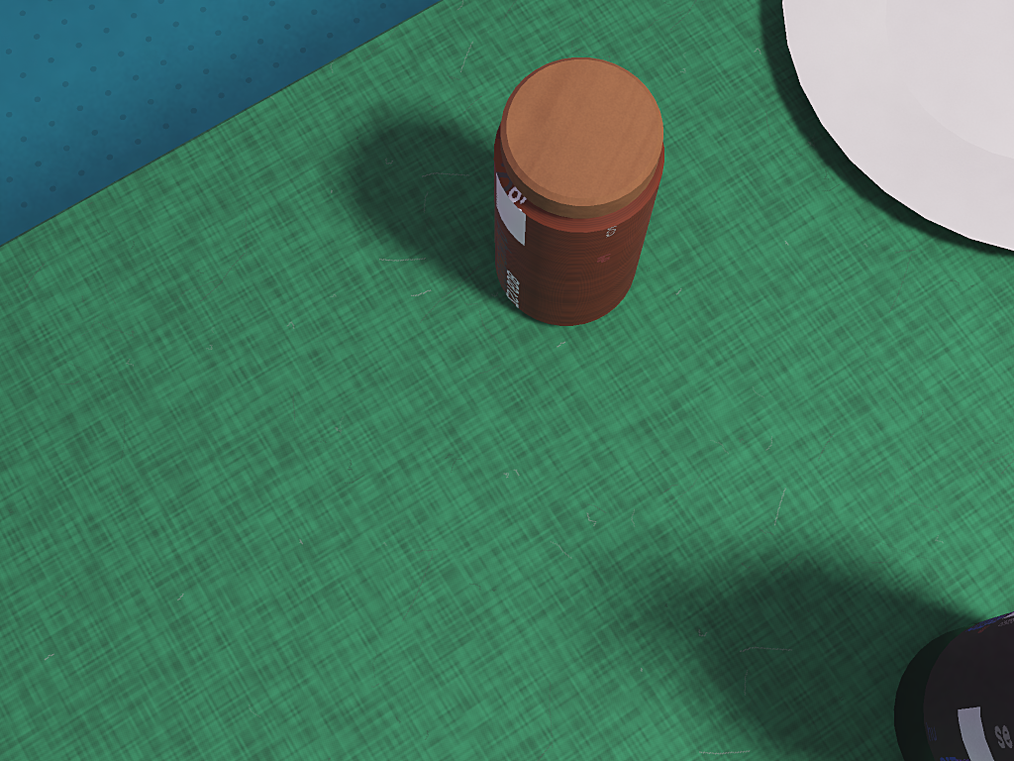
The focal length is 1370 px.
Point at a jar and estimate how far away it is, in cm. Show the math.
Location: (574, 188)
Endpoints: (494, 191), (657, 191)
Span in the image = 657 - 494 = 163 px
Physical span ~ 5.8 cm
Depth = focal length * physical span / span in the image = 1370 * 5.8 / 163 = 48.7 cm
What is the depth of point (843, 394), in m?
0.58
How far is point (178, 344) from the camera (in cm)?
58.7
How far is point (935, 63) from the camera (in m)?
0.62
